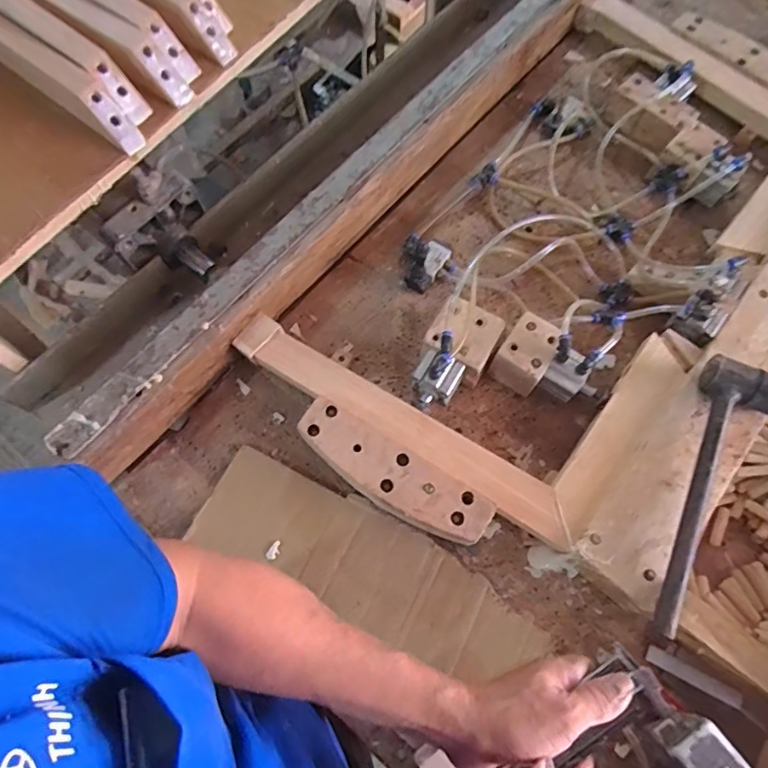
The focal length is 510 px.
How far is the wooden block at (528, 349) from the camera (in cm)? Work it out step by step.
Opposite edges: (545, 320), (506, 387)
Physical span ≈ 10.3 cm
Apparent span = sqrt((545 - 506)^2 + (387 - 320)^2) = 78 px
Distance from the camera = focal length * physical span / apparent span = 510 * 10.3 / 78 = 67.3 cm
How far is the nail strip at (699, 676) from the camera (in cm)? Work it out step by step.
Opposite edges: (647, 651), (743, 703)
Physical span ≈ 12.3 cm
Apparent span = sqrt((743 - 647)^2 + (703 - 651)^2) = 109 px
Distance from the camera = focal length * physical span / apparent span = 510 * 12.3 / 109 = 57.6 cm
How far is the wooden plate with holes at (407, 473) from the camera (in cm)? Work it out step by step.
Opposite edges: (299, 421), (484, 534)
Physical span ≈ 25.3 cm
Apparent span = sqrt((484 - 299)^2 + (534 - 421)^2) = 217 px
Distance from the camera = focal length * physical span / apparent span = 510 * 25.3 / 217 = 59.5 cm
